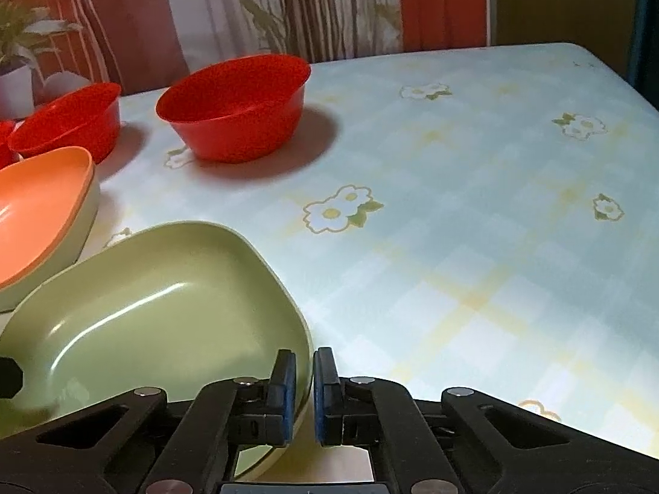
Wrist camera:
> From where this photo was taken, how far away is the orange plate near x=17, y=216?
12.9in
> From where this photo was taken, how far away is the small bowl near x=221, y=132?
11.9in
